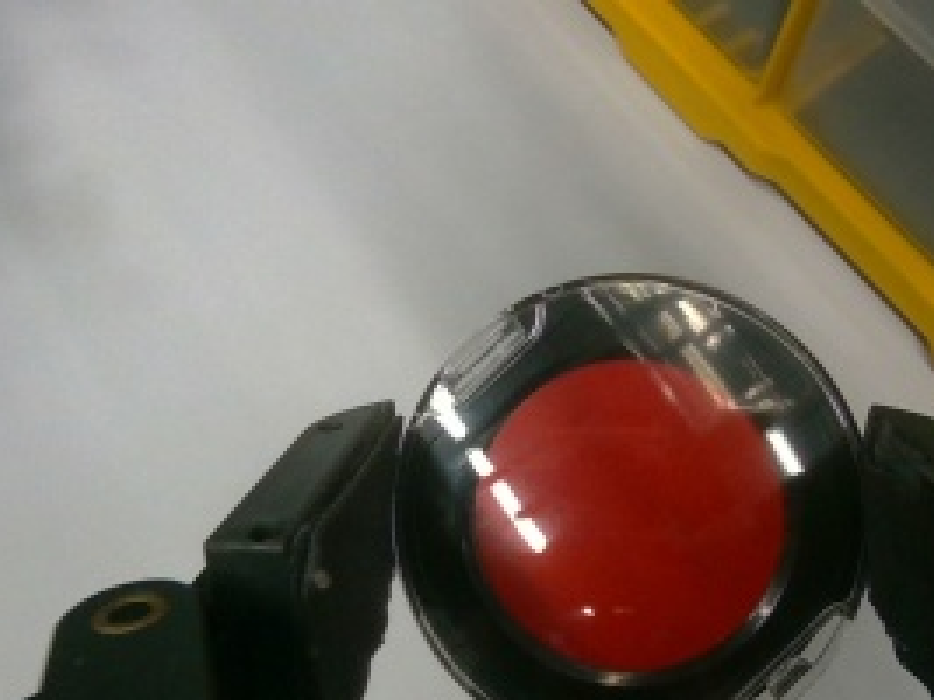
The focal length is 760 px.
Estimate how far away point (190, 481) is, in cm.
24.9
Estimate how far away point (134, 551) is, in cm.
24.2
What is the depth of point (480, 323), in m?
0.266
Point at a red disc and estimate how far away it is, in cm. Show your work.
Pixel: (627, 491)
Opposite edges: (618, 361), (640, 671)
Size in pixels = sqrt((640 - 618)^2 + (671 - 361)^2) = 311 px
True size: about 3.5 cm
Distance from the camera = focal length * true size / size in pixels = 760 * 3.5 / 311 = 8.6 cm
